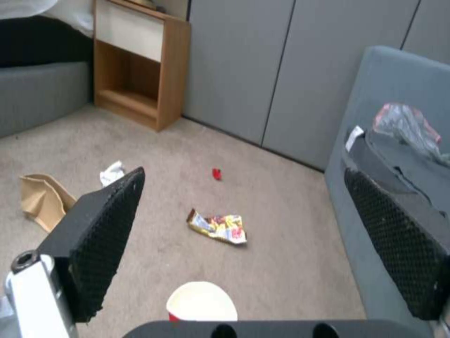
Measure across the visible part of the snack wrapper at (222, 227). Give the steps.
Actual size: about 19.1 cm
Edge pixels: (187, 223), (243, 230)
Size in pixels = sqrt((243 - 187)^2 + (230 - 223)^2) = 56 px
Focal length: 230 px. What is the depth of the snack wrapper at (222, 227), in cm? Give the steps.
Distance = focal length * actual size / size in pixels = 230 * 19.1 / 56 = 78.4 cm
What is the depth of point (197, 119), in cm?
160.2
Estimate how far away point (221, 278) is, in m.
0.644
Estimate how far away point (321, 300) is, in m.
0.691
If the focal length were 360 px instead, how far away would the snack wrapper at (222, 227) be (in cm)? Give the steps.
Distance = focal length * actual size / size in pixels = 360 * 19.1 / 56 = 122.8 cm
